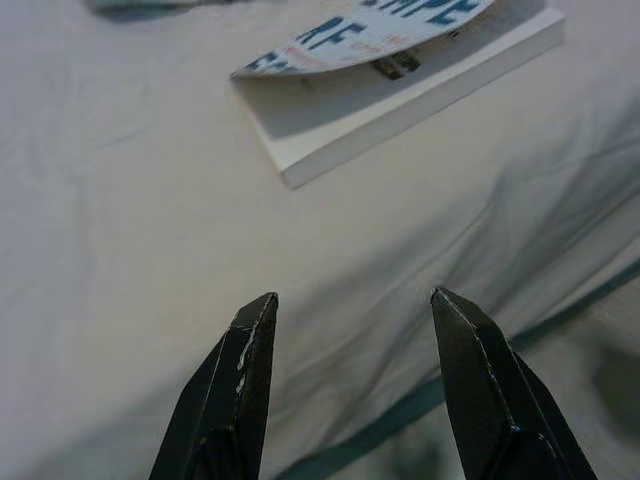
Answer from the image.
- depth to the surface at x=431, y=107: 225 mm
- range to the surface at x=21, y=404: 195 mm
- measured depth of the surface at x=554, y=155: 208 mm
- the book near x=400, y=71 depth: 236 mm
- viewer distance to the surface at x=53, y=204: 265 mm
- lens-to-surface at x=179, y=232 distance: 226 mm
- the surface at x=444, y=116 distance to camera: 219 mm
